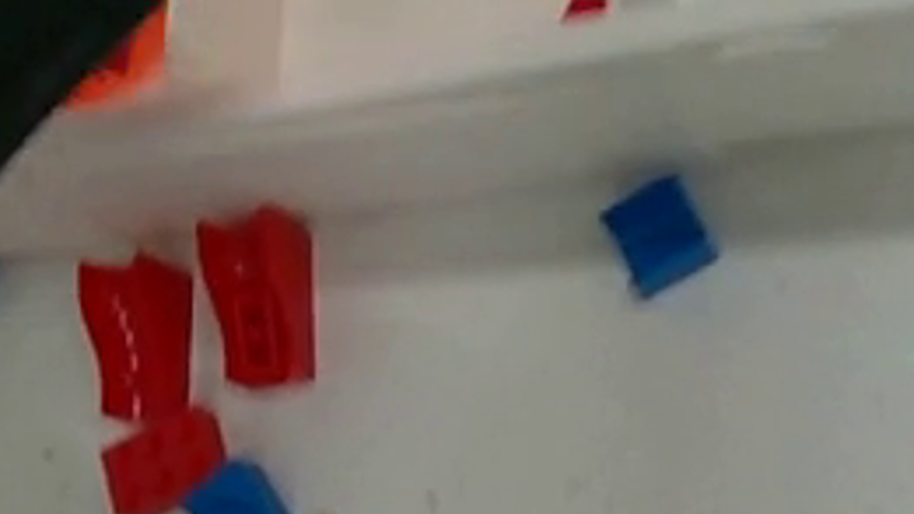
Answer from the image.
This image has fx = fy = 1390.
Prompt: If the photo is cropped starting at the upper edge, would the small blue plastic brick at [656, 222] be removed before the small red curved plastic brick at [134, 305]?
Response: yes

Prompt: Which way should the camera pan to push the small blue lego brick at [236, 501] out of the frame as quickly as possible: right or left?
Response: right

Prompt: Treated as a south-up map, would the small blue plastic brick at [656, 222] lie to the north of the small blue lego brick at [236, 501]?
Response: no

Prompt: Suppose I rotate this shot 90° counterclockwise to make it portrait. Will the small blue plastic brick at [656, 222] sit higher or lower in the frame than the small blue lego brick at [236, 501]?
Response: higher

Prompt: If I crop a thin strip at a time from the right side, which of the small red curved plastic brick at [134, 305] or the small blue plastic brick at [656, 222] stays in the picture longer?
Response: the small red curved plastic brick

